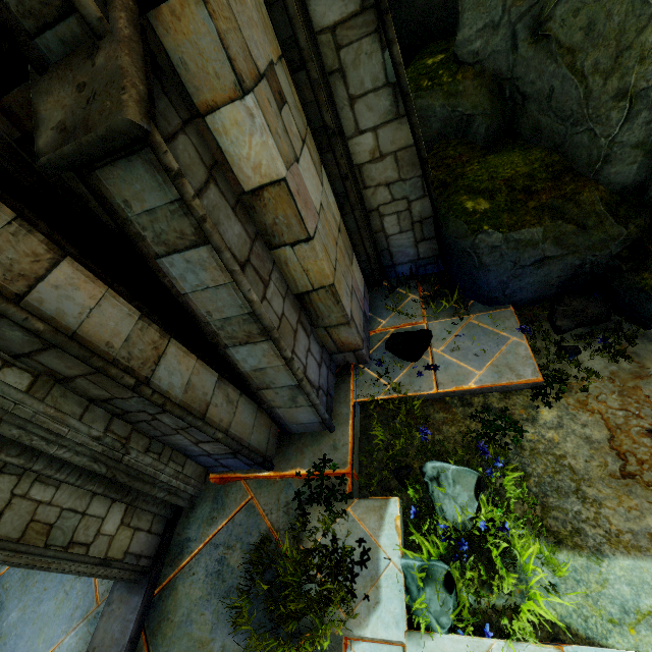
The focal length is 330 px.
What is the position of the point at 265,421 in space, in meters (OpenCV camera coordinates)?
(-0.78, 1.23, 4.21)

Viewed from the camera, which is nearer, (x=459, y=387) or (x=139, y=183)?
(x=139, y=183)

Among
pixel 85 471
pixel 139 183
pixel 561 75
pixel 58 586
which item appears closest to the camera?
pixel 139 183

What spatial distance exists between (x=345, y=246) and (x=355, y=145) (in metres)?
1.25

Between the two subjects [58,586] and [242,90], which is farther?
[58,586]

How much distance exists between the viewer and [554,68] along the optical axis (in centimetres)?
376

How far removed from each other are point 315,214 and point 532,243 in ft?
8.79

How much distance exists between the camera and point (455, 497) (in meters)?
3.21

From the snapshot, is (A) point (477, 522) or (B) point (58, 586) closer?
(A) point (477, 522)

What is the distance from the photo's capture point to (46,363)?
2576mm

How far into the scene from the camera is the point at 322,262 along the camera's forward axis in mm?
3418

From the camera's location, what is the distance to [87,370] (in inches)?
103

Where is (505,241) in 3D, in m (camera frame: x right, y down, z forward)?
(2.19, -1.02, 3.97)

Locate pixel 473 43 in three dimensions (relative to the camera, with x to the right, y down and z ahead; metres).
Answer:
(2.06, -3.96, 4.57)

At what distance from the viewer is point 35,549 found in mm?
2705

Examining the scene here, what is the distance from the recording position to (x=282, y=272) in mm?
3559

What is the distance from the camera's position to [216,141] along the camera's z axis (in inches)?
102

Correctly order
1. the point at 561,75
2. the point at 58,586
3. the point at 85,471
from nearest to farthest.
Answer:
1. the point at 85,471
2. the point at 561,75
3. the point at 58,586

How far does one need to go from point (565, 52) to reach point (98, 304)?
537 cm

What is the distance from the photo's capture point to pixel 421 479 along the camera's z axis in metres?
3.62

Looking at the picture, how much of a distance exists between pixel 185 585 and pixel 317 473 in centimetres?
182

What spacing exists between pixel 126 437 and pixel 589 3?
6444mm

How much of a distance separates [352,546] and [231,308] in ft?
8.59
